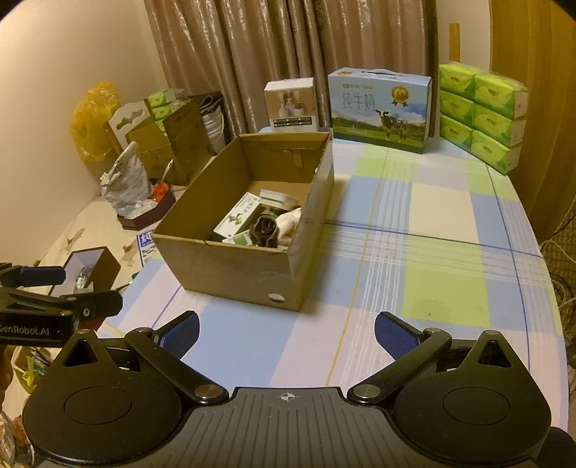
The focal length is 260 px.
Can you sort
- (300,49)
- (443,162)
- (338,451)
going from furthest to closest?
(300,49)
(443,162)
(338,451)

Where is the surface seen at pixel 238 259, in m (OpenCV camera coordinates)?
(-0.059, 0.013, 0.329)

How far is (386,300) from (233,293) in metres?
0.23

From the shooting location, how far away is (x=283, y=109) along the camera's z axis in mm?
672

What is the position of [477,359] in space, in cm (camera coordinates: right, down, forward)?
(5.7, 3.3, 6.0)

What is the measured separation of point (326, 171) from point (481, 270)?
334mm

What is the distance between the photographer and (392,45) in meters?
1.10

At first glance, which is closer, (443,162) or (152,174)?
(443,162)

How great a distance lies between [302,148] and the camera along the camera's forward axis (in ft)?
1.79

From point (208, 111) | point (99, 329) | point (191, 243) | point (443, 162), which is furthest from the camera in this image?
point (208, 111)

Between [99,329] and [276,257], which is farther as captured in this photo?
[99,329]

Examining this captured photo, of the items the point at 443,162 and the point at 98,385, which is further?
the point at 443,162

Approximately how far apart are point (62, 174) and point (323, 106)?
1655mm

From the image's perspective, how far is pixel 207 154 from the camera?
4.975ft

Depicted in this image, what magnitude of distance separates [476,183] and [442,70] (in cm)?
34.5

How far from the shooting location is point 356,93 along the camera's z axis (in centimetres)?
61.7

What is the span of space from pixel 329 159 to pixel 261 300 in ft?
0.99

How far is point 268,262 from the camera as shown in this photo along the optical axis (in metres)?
0.32

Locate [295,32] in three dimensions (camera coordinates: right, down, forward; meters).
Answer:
(0.052, -1.223, 1.161)

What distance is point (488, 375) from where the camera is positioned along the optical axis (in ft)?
0.17

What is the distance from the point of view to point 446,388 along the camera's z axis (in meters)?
0.05

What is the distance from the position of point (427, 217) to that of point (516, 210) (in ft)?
0.83

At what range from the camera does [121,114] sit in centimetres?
120.5
